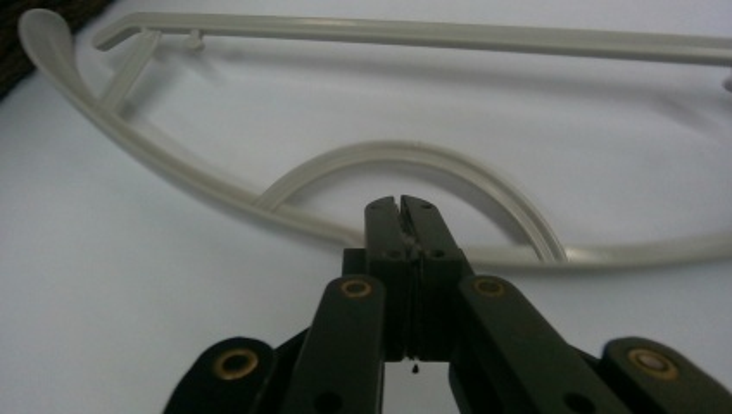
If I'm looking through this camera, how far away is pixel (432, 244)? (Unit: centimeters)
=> roughly 8.5 cm
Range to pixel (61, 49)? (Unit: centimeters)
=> roughly 21.2 cm
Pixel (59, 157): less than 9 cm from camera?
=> no
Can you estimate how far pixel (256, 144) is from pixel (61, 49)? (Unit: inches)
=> roughly 5.5 in
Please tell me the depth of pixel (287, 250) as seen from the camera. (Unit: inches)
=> roughly 6.4 in
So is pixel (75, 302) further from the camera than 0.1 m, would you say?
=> yes
